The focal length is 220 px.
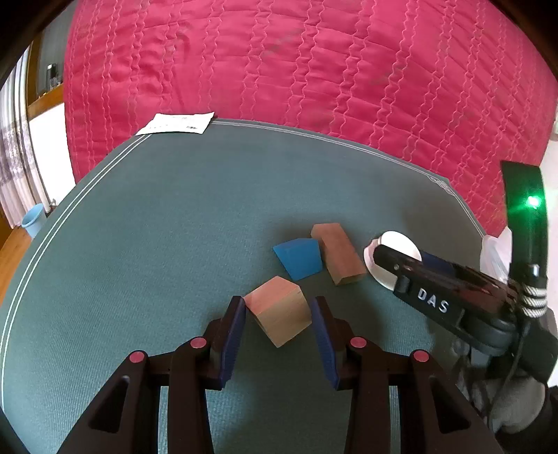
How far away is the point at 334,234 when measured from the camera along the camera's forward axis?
0.193 meters

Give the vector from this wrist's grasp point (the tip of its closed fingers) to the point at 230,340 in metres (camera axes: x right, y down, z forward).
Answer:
(-0.022, 0.007, -0.044)

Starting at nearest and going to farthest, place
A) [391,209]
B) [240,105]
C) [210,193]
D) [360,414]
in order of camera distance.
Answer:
[360,414], [210,193], [391,209], [240,105]

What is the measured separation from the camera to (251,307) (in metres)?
0.119

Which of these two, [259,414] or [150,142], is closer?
[259,414]

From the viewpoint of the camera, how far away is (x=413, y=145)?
0.419 metres

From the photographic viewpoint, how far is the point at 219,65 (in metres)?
0.319

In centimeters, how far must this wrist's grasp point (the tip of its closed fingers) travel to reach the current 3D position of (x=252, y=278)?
4.2

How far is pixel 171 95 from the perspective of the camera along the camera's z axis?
357 millimetres

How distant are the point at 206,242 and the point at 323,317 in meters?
0.124

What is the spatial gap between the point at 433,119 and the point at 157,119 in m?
0.641

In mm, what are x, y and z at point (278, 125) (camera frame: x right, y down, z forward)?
(-4, -258, 413)

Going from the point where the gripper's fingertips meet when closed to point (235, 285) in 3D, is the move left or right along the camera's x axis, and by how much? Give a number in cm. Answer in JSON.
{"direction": "left", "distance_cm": 3.4}

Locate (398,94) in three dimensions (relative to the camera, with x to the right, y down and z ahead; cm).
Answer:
(26.2, -33.4, 33.8)

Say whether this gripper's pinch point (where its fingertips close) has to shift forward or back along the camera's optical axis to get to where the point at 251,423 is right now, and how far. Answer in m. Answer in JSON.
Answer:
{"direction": "back", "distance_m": 0.035}

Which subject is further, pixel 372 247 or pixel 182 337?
pixel 372 247

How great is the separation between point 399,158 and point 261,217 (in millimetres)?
436

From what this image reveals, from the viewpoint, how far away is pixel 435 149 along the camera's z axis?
411 millimetres

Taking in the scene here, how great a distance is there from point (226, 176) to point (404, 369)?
258mm

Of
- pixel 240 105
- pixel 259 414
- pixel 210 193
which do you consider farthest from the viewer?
pixel 240 105

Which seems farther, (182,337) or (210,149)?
(210,149)

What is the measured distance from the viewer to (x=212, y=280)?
15.7 centimetres

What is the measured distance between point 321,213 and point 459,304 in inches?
6.91

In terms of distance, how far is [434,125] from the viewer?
0.367m

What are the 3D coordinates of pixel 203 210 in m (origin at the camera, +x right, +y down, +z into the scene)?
(-0.077, -0.035, 0.206)

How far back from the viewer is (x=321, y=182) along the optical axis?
281 mm

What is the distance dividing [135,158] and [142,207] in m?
0.138
